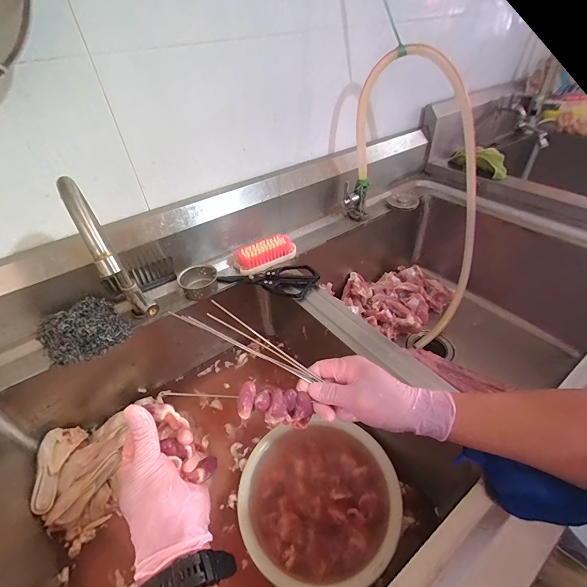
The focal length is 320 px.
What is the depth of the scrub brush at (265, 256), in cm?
69.9
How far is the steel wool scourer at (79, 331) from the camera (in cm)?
53.7
